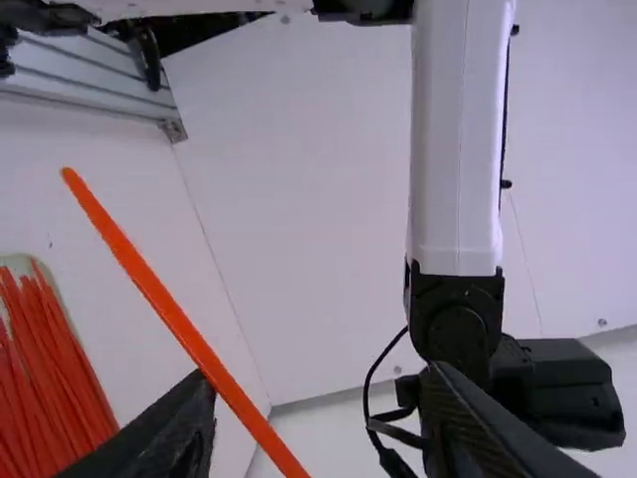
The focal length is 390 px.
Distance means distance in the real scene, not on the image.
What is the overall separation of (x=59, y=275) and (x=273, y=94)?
1.572 ft

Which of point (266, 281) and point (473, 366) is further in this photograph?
point (266, 281)

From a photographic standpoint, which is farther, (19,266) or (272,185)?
(272,185)

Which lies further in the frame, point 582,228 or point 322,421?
point 322,421

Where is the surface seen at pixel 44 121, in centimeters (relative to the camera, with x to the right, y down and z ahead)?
(-33.6, -14.8, 47.2)

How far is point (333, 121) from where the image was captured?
0.730 m

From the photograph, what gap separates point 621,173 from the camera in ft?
2.283

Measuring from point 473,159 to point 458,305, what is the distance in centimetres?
8.9

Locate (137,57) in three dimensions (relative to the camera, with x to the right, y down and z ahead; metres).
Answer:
(-0.308, -0.315, 0.655)

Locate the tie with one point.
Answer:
[160,299]

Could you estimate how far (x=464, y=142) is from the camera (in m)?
0.231

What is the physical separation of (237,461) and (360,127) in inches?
25.35

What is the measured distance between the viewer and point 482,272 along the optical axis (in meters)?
0.239

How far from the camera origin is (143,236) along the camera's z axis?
602 millimetres

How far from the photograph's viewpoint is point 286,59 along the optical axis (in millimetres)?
714

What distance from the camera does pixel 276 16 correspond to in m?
0.700

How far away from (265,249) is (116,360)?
0.372m

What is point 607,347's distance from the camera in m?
0.754
